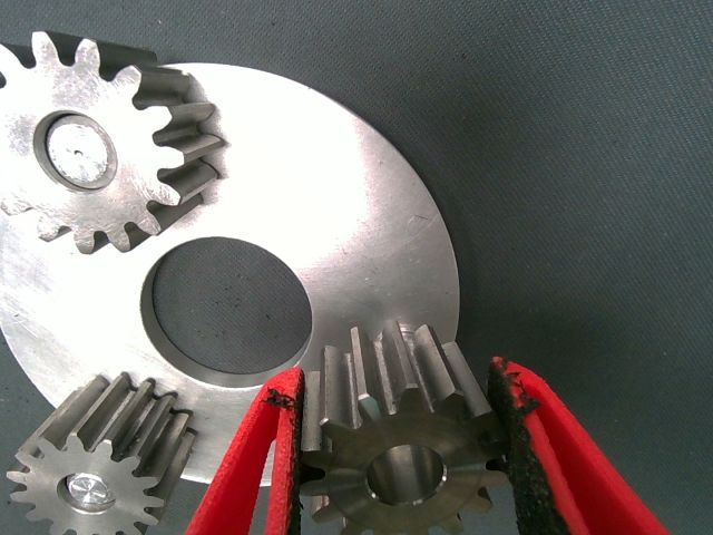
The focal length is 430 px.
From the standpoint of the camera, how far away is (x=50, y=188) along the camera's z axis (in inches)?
3.39

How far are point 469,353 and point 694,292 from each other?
0.244ft

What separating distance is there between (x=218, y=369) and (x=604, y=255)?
12.7 cm

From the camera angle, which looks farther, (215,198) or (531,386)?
(215,198)

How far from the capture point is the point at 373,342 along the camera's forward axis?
0.331 ft

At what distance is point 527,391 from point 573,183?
0.230 ft

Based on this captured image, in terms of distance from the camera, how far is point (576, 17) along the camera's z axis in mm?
108

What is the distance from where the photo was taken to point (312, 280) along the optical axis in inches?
4.84

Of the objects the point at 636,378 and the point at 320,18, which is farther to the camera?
the point at 636,378

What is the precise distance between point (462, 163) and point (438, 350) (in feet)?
0.18

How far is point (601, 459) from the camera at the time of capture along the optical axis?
0.213ft

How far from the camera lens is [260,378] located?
0.456 ft

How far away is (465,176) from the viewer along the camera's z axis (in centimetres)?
12.0

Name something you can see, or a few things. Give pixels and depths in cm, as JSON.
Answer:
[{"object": "larger gear", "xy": [401, 445], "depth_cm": 8.3}, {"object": "round silver plate", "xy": [368, 222], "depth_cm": 11.8}]

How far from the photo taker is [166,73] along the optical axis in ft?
0.29

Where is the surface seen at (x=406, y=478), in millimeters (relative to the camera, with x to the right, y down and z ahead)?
(9, 45, 88)

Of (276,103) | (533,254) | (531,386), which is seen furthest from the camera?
(533,254)

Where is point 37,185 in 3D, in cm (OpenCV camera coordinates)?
(-6.6, -1.5, 8.6)
